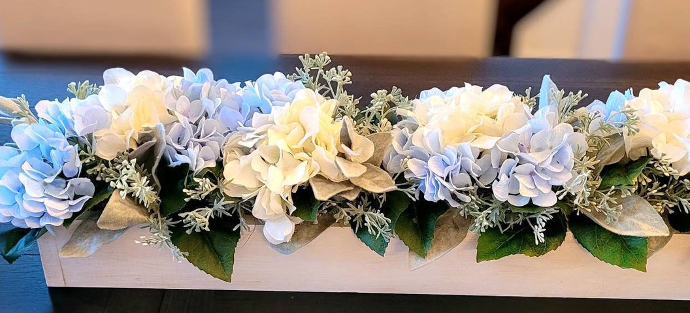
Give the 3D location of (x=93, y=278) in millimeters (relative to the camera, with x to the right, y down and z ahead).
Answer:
(-230, 112, 676)

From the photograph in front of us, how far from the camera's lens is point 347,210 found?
24.3 inches

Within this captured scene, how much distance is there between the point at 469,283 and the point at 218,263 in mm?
230

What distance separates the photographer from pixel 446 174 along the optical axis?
585 millimetres

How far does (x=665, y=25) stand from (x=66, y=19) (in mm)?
1238

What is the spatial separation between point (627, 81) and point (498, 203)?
2.03ft

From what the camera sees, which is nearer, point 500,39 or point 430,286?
point 430,286

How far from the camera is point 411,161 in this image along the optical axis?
60 cm

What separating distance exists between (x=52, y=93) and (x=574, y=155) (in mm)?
772

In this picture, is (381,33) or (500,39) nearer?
(381,33)

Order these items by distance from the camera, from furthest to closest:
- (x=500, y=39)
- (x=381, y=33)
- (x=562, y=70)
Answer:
(x=500, y=39) > (x=381, y=33) > (x=562, y=70)

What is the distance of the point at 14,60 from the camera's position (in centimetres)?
116

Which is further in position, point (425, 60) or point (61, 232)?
point (425, 60)

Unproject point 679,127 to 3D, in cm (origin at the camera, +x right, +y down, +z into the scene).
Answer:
(29, -3, 60)

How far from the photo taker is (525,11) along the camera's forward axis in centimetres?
244

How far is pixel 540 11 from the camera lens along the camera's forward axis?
2433mm

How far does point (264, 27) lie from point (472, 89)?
2475 millimetres

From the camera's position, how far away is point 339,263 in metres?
0.65

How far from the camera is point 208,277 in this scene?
672mm

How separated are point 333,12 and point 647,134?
0.98 metres

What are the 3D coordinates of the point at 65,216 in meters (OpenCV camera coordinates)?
(-0.23, 0.05, 0.60)

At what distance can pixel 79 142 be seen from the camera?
24.5 inches

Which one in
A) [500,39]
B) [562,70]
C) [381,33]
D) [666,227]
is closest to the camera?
[666,227]
